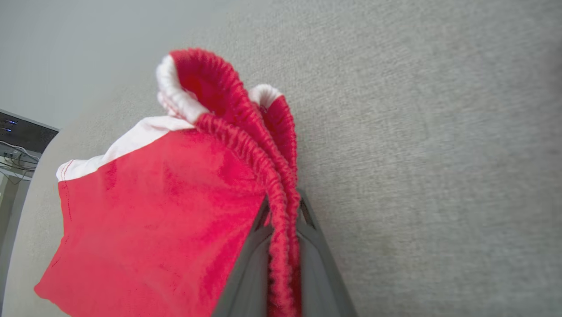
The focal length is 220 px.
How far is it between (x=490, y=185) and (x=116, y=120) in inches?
14.90

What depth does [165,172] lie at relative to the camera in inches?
6.49

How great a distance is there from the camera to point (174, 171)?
0.526 feet

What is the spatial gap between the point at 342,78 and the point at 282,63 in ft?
0.178

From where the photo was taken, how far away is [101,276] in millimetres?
178

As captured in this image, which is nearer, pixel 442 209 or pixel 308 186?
pixel 442 209

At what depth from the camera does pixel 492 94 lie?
102mm

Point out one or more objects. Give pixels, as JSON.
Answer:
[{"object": "elastic waistband", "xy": [247, 145]}]

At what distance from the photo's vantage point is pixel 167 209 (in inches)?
6.45

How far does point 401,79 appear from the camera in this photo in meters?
0.126

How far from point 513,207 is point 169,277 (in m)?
0.193

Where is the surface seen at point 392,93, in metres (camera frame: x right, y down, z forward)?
(0.063, -0.036, 0.125)

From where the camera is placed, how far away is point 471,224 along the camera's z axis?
0.296ft

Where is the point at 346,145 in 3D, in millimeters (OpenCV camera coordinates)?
(38, -7, 127)

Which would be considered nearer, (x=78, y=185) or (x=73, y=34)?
(x=78, y=185)

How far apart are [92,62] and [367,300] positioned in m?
0.820

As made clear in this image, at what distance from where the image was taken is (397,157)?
11.2cm
